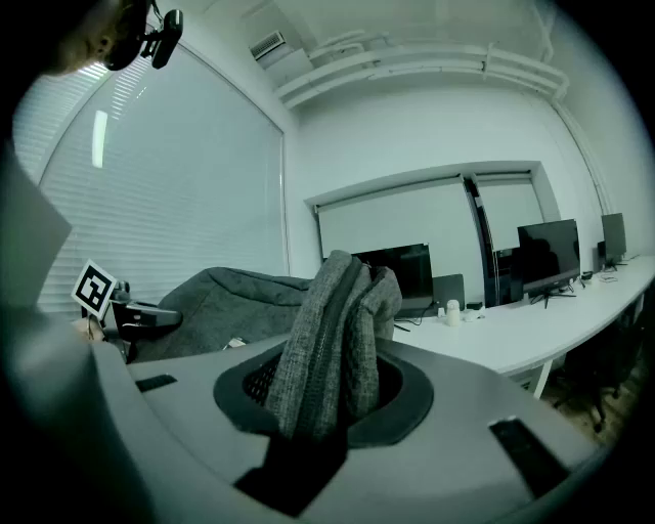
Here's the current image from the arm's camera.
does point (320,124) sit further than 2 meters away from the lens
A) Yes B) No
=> B) No
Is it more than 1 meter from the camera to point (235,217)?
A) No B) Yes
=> A) No
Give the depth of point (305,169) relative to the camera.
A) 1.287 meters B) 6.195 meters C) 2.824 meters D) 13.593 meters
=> A) 1.287 meters
